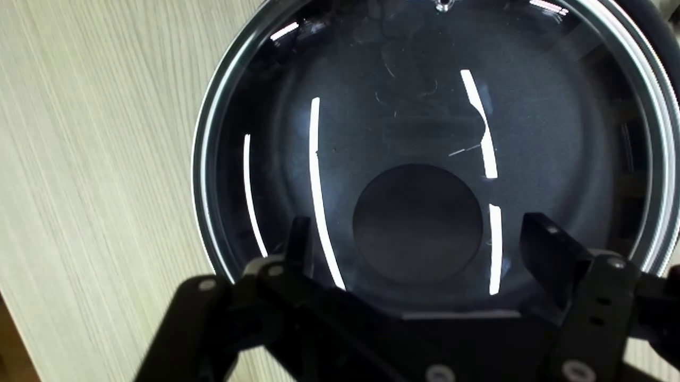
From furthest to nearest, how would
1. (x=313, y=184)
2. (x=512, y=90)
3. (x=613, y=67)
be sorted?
1. (x=313, y=184)
2. (x=512, y=90)
3. (x=613, y=67)

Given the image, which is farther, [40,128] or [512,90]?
[40,128]

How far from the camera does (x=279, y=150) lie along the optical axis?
299 mm

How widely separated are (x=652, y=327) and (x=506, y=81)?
190 mm

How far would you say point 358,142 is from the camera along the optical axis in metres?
0.29

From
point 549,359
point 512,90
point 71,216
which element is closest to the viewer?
point 549,359

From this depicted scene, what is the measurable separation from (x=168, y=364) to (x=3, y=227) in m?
0.44

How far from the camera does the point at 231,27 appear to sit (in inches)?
11.41

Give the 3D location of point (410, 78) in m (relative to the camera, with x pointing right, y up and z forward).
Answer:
(0.047, 0.076, 0.272)

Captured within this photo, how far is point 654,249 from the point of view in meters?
0.22

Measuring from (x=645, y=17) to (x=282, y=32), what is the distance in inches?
7.62

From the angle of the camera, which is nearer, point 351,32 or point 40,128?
point 351,32

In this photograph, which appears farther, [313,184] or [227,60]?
[313,184]

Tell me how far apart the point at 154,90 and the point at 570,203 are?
12.95 inches

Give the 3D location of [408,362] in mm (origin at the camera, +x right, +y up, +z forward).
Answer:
(12, -33, 72)

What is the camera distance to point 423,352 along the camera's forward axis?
0.07 m

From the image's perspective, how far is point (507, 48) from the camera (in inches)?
10.01

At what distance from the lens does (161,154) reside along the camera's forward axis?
33.2 cm

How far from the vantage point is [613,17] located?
0.638ft

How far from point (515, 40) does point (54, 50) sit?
36.2 centimetres

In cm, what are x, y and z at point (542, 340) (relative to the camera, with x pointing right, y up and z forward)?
(4.4, -3.4, 8.6)

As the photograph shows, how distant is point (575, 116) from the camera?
10.11 inches

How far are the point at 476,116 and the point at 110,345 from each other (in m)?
0.43
